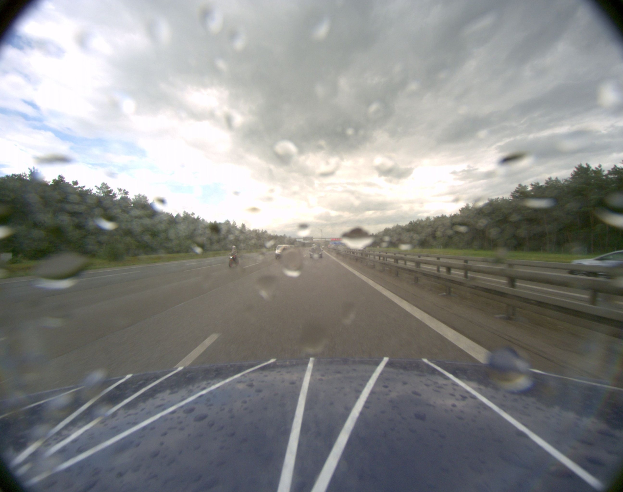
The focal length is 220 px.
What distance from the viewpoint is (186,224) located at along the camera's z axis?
59573 mm

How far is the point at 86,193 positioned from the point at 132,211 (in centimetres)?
1386

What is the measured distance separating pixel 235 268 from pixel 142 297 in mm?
9583

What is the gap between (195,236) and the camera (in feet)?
198

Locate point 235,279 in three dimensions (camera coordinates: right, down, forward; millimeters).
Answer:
(-4073, 1628, 11598)

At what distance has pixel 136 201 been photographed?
2002 inches

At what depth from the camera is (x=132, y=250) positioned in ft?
124

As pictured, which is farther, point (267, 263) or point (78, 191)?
point (78, 191)

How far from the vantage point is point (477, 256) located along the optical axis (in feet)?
133

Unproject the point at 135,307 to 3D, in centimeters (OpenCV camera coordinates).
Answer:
(-516, 172, 636)

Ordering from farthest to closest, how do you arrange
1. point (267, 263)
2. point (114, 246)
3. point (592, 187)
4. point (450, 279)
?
point (592, 187), point (114, 246), point (267, 263), point (450, 279)

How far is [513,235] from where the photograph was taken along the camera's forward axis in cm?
5224

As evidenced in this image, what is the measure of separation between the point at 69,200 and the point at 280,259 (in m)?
35.7

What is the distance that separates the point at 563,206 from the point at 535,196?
5.99 metres

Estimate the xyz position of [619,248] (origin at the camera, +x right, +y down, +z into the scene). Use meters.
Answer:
(51.99, -0.02, 37.05)

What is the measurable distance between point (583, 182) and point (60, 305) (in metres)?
63.3

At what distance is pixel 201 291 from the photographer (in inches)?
341

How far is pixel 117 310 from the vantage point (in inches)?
248

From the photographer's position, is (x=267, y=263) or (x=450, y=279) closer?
(x=450, y=279)

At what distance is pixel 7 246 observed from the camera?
2379 cm

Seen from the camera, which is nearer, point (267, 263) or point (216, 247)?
point (267, 263)

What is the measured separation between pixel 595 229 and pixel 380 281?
4961 cm

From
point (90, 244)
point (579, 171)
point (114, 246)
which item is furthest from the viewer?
point (579, 171)
